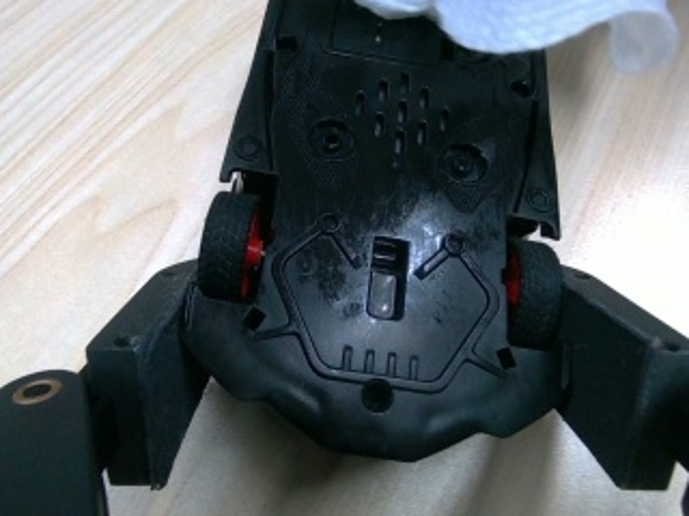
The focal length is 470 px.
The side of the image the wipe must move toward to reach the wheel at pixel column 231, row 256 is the left.
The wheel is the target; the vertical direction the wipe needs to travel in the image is down.
